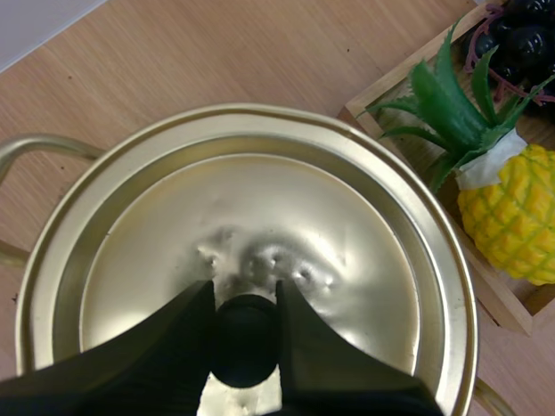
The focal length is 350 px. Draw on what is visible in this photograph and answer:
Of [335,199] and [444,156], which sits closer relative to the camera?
[335,199]

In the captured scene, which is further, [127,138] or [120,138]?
[120,138]

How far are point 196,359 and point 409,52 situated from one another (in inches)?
8.45

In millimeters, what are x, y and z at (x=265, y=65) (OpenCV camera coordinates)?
(-8, -89, 216)

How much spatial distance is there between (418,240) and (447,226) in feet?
0.042

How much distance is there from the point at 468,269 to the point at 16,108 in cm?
25.7

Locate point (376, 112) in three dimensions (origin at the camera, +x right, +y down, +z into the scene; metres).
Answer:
(0.057, -0.055, 0.201)

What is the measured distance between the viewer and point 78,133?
8.21 inches

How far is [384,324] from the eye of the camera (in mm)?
138

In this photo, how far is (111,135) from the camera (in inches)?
8.23

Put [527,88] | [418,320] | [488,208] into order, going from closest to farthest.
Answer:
[418,320]
[488,208]
[527,88]

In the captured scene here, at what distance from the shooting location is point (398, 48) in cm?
21.9

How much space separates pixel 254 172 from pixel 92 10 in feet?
0.556

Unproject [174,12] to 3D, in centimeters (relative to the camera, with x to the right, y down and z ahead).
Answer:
(-6.5, -12.3, 21.6)

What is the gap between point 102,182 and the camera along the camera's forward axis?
5.19 inches

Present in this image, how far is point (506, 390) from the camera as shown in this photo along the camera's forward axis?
0.669ft

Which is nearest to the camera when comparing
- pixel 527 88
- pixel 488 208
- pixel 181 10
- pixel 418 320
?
pixel 418 320

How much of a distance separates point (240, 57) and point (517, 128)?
6.91 inches

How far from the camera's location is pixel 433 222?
0.445ft

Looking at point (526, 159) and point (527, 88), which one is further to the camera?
point (527, 88)

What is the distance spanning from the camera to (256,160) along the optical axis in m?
0.141

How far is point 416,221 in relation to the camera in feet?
0.445

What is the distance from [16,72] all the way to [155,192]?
0.151 m
